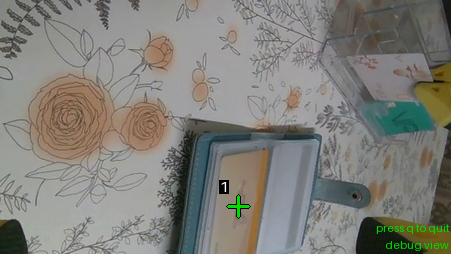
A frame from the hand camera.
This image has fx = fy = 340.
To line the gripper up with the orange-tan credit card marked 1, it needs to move 3 cm right.
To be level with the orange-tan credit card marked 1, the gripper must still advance 11 cm.
